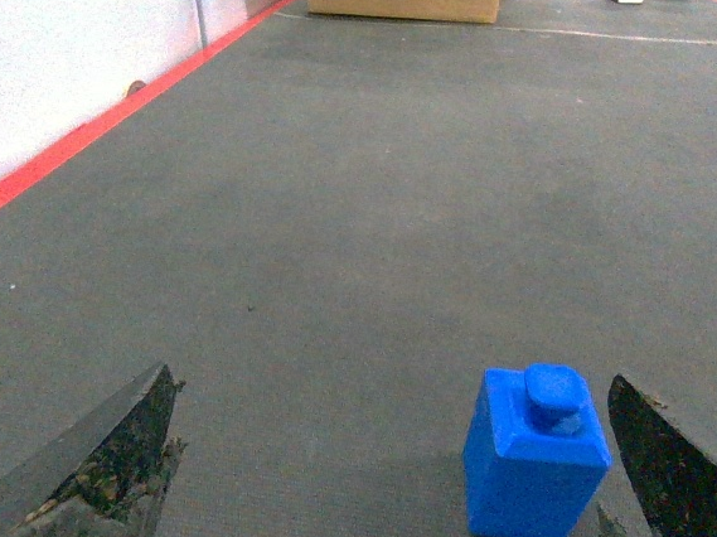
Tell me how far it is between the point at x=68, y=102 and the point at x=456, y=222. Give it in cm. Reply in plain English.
Measured in 3D, the distance from the point at x=68, y=102 to the point at x=456, y=222 is 52.1 cm.
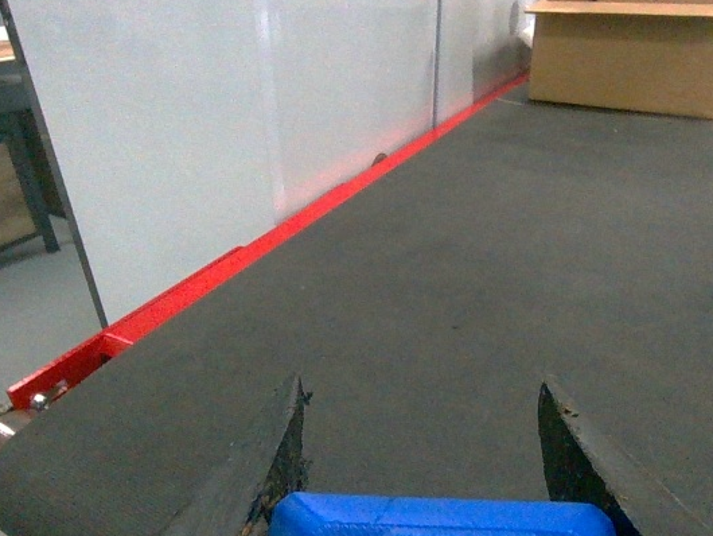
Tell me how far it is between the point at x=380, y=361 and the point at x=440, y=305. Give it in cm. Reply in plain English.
Measured in 3D, the distance from the point at x=380, y=361 to the point at x=440, y=305 is 11.9 cm.
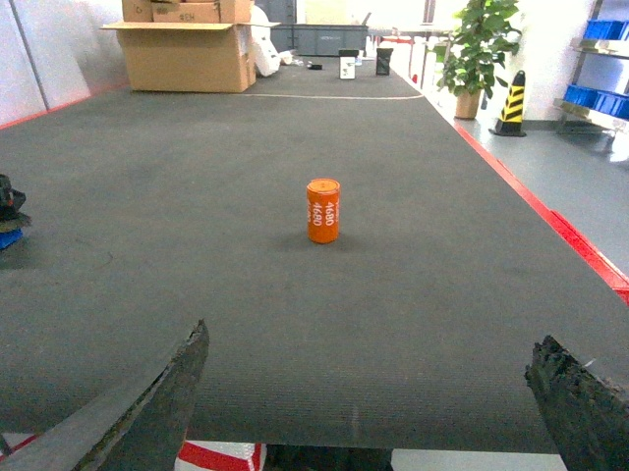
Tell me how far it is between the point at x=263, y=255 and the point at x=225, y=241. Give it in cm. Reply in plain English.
Measured in 3D, the distance from the point at x=263, y=255 to the point at x=225, y=241 is 7.0 cm.
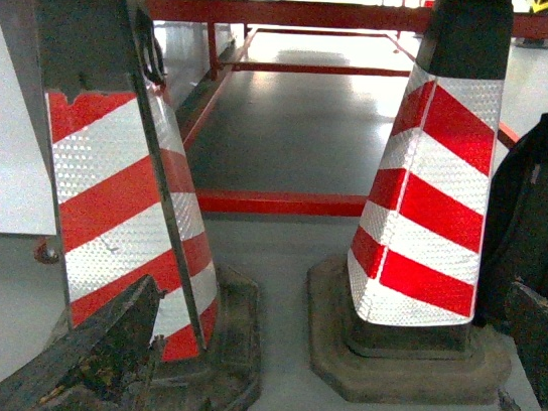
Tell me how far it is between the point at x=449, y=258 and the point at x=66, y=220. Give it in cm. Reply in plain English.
Measured in 3D, the distance from the point at x=449, y=258 to the point at x=66, y=220 is 54.7 cm.
